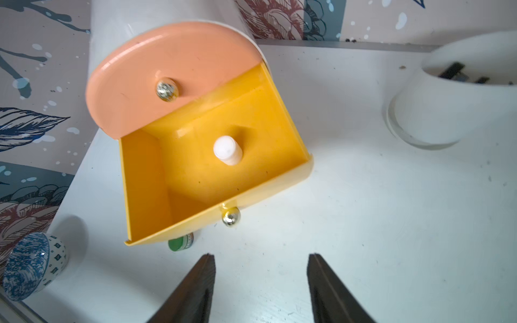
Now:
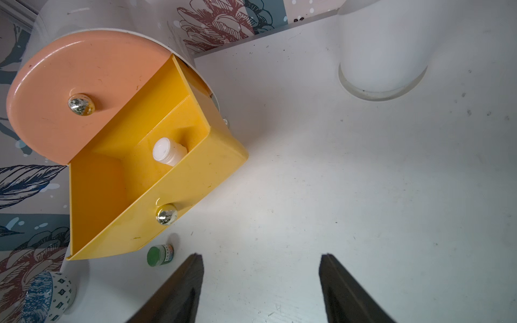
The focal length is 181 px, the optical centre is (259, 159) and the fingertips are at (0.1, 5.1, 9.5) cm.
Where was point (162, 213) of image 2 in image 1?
[230, 216]
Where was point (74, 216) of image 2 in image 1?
[128, 199]
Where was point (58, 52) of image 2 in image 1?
[171, 36]
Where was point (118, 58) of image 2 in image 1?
[218, 53]
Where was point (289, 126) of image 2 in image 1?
[329, 144]
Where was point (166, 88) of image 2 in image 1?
[237, 85]
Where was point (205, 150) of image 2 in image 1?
[295, 173]
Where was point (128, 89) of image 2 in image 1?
[211, 82]
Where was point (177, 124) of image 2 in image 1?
[231, 119]
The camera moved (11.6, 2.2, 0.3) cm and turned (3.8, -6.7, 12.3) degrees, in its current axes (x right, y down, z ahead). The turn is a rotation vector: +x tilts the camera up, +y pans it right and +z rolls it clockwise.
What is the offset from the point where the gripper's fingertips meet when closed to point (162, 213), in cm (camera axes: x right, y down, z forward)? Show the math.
In image 1: (230, 216)
Lens distortion: small
Without the rotation = (230, 216) rotated by (-3.8, 6.7, -12.3) degrees = (265, 232)
Shift in x = 265 - 162 = 103 px
Pixels from centre = 265 - 259 = 6 px
Depth = (focal length * move right - pixels from centre * move ahead) / shift = (181 * 11.6 - 6 * 0.3) / 103 = (2099.6 - 1.8) / 103 = 2097.8 / 103 = 20.4 cm
Right of the camera ≈ -10.9 cm
Down from the camera ≈ 5.7 cm
From the fingertips = (right, down, depth) - fingertips = (-10.9, 5.7, 20.4) - (0.1, 5.1, 9.5) = (-11.0, 0.6, 10.9) cm
If I closed now, would that point be between the fingertips? no
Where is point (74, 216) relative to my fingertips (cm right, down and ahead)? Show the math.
In image 1: (128, 199)
Lens distortion: small
Without the rotation = (128, 199) rotated by (-3.8, 6.7, -12.3) degrees = (167, 232)
Shift in x = 167 - 74 = 93 px
Pixels from centre = 167 - 259 = -92 px
Depth = (focal length * move right - pixels from centre * move ahead) / shift = (181 * 11.6 - (-92) * 0.3) / 93 = (2099.6 - (-27.6)) / 93 = 2127.2 / 93 = 22.9 cm
Right of the camera ≈ -23.4 cm
Down from the camera ≈ 6.7 cm
From the fingertips = (right, down, depth) - fingertips = (-23.4, 6.7, 22.9) - (0.1, 5.1, 9.5) = (-23.5, 1.6, 13.4) cm
If I closed now, would that point be between the fingertips? no
